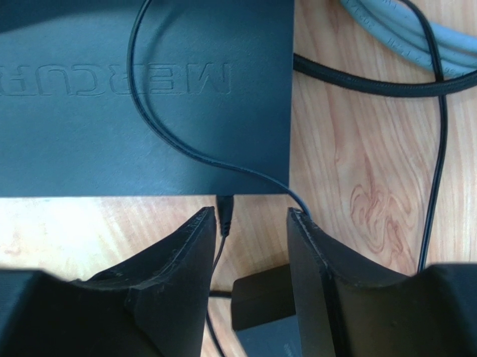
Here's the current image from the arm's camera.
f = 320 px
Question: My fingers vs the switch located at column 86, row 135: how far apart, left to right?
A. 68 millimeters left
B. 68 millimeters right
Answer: A

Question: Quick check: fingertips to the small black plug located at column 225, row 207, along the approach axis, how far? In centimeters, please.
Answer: 1.1 centimeters

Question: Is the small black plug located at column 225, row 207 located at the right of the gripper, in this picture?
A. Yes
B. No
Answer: B

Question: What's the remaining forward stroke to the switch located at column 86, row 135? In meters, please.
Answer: 0.016 meters

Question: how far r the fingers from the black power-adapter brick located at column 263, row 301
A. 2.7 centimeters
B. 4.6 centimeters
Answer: B

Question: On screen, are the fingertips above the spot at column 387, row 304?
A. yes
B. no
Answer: A

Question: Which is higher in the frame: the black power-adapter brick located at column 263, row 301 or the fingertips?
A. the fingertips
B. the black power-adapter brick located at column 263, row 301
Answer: A

